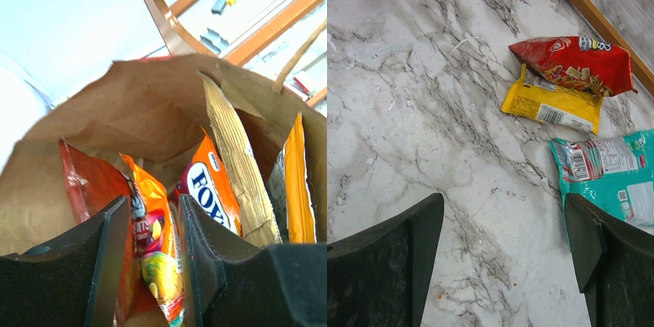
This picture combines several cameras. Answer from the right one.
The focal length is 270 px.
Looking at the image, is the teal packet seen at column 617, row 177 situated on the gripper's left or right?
Right

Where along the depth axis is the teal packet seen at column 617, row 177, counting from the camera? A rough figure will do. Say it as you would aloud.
Thirty-three centimetres

